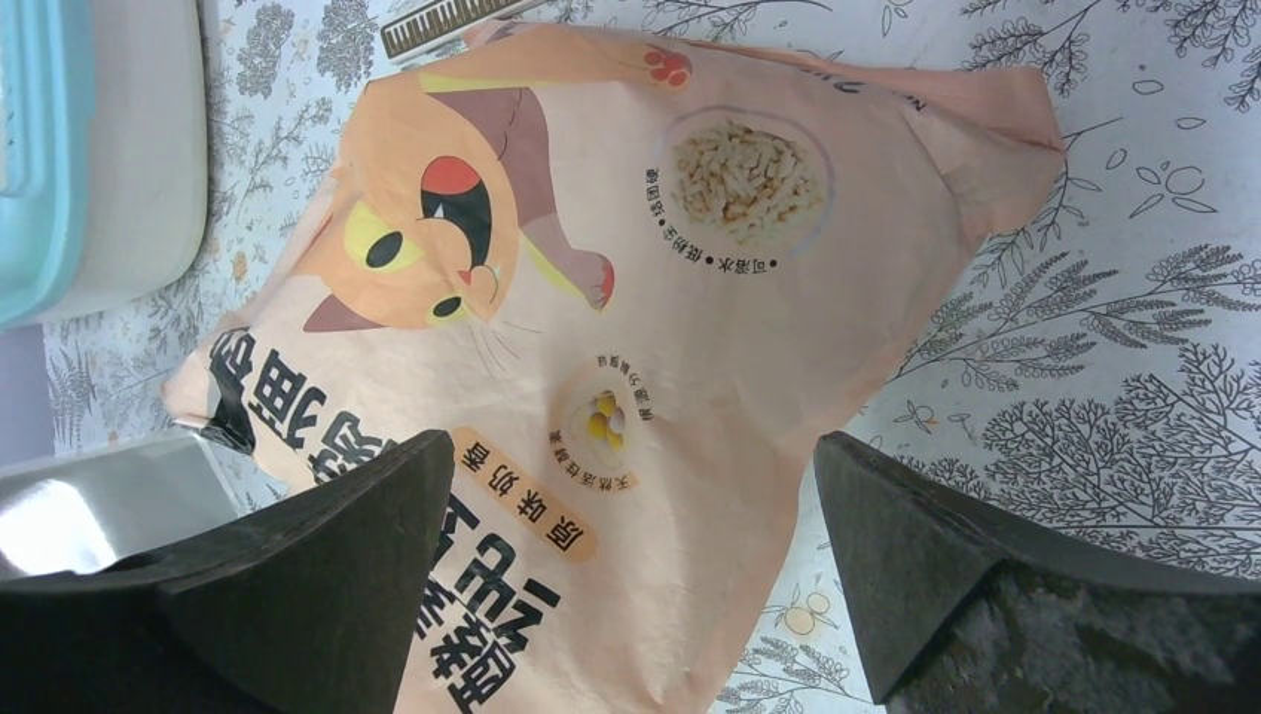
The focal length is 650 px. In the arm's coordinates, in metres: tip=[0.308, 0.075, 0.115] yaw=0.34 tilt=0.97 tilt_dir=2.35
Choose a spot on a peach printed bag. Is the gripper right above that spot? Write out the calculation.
Peach printed bag: at (641, 231)
Spot straight below the gripper: (674, 433)
Offset right in the image ≈ -0.011 m
Offset up in the image ≈ 0.054 m
Image right, in the arm's axes = (cos(yaw), sin(yaw)) = (cos(0.34), sin(0.34)) = (0.943, 0.333)
Image up, in the arm's axes = (-sin(yaw), cos(yaw)) = (-0.333, 0.943)
Move = offset right · image right + offset up · image up = -0.011 · (0.943, 0.333) + 0.054 · (-0.333, 0.943) = (-0.028, 0.047) m
Goal = tip + move = (0.308, 0.075) + (-0.028, 0.047) = (0.280, 0.122) m
Distance to move = √((-0.028)² + 0.047²) = 0.055 m
Lined up (within 0.02 m)? 0.055 ≥ 0.02, so no
